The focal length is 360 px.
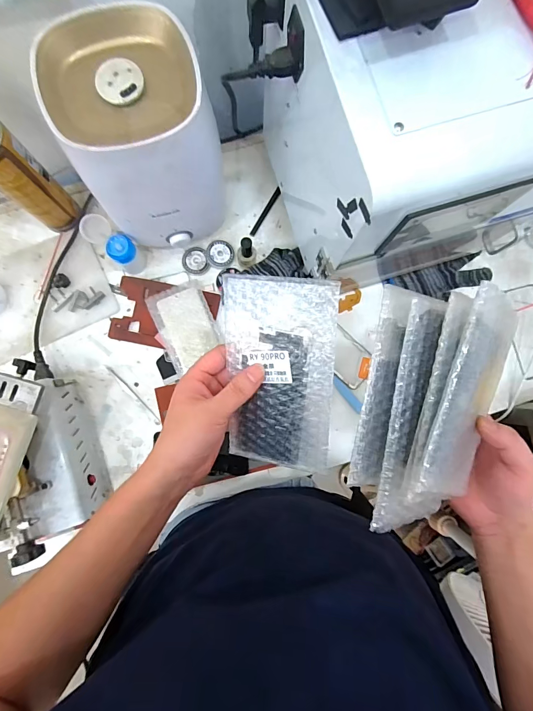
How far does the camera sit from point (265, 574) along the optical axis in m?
0.269

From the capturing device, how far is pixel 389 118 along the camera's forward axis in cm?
29.9

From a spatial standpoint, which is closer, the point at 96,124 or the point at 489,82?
the point at 489,82

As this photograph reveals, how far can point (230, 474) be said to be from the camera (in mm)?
577

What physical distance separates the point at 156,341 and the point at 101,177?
254 millimetres

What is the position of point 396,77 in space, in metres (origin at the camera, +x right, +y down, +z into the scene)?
(0.110, -0.235, 0.302)

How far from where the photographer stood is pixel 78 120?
0.367 meters

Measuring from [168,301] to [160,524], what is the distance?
36.9 cm

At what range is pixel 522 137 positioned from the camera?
30.6 centimetres

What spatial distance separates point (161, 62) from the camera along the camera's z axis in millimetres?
376

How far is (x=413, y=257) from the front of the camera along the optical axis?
2.024 ft

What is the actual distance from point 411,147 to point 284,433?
27.3 cm

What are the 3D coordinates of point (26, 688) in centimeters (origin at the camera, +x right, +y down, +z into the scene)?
(-17.7, 24.5, 26.3)

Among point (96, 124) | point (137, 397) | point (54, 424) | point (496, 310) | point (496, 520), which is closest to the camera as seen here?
point (496, 310)

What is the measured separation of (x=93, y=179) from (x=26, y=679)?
469 millimetres

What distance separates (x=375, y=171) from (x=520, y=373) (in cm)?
49.2

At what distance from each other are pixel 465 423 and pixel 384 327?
103 millimetres

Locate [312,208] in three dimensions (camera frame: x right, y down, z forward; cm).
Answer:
(7.6, -24.1, 58.7)

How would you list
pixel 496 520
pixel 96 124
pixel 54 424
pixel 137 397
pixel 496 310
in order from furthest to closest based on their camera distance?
pixel 137 397 → pixel 54 424 → pixel 96 124 → pixel 496 520 → pixel 496 310

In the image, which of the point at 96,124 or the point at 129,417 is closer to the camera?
the point at 96,124

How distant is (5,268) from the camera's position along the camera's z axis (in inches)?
23.22

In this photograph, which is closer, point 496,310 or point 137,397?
point 496,310

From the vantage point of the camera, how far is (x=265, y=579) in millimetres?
263
